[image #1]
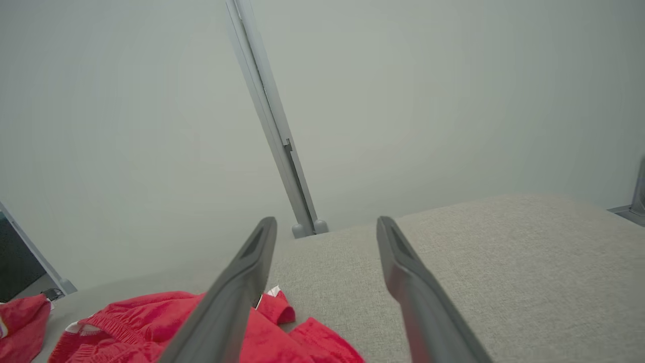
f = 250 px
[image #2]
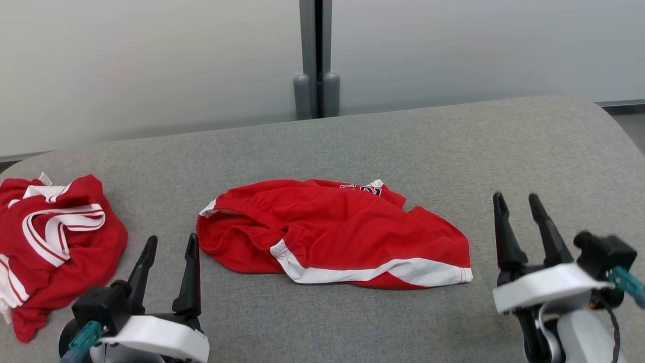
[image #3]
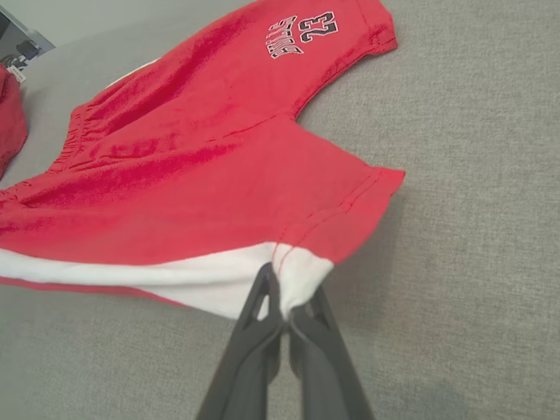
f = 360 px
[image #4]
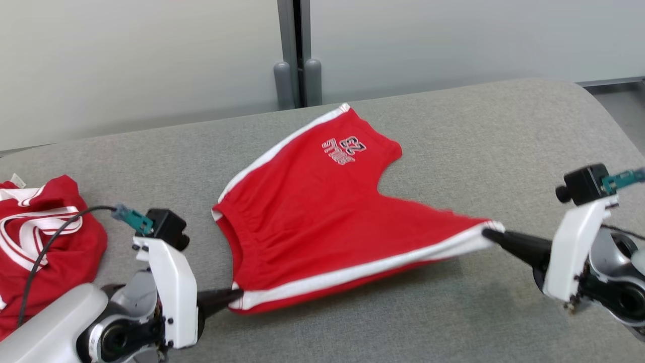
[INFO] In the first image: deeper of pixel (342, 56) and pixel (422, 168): pixel (422, 168)
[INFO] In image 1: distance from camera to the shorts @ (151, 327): 0.285m
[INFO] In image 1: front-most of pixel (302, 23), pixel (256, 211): pixel (302, 23)
